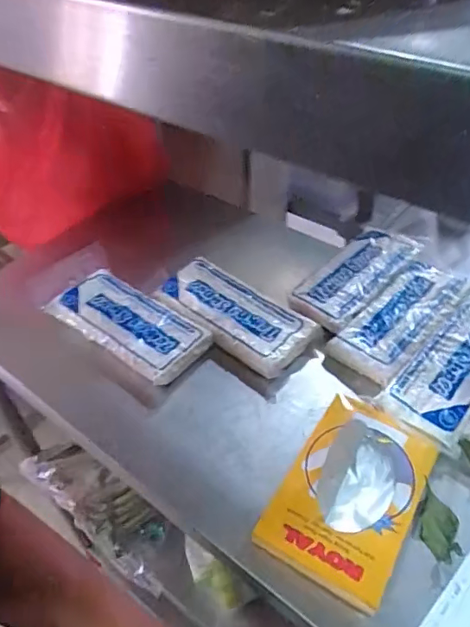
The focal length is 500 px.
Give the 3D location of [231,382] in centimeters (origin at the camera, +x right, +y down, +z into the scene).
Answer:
(-0.5, 8.4, 61.0)

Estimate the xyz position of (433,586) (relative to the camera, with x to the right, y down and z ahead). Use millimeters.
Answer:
(177, 244, 443)

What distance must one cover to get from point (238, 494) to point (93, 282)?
348 millimetres

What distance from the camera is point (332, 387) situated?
0.59 meters

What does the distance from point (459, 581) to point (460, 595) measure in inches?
0.44

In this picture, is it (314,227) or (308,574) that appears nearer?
(308,574)

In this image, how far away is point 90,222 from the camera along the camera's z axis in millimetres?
985

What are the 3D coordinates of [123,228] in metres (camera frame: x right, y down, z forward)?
(-0.224, -0.172, 1.003)

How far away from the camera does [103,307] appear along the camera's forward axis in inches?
25.67

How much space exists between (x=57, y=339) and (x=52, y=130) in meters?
0.40

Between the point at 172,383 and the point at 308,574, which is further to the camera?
the point at 172,383

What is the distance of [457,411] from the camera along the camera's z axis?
1.752 feet

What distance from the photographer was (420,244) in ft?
2.43

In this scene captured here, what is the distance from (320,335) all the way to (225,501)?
0.24m

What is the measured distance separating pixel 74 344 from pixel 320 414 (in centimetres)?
33.1

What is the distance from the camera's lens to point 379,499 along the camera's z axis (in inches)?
19.08

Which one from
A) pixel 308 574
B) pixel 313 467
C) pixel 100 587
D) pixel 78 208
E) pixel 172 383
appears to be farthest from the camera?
pixel 78 208

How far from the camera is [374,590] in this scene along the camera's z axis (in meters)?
0.42

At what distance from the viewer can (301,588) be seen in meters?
0.44

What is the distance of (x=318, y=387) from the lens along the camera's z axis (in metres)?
0.59

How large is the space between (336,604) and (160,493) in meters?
0.20

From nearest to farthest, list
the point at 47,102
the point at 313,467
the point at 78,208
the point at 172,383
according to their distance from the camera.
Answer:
1. the point at 313,467
2. the point at 172,383
3. the point at 47,102
4. the point at 78,208

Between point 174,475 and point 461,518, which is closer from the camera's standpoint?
point 461,518
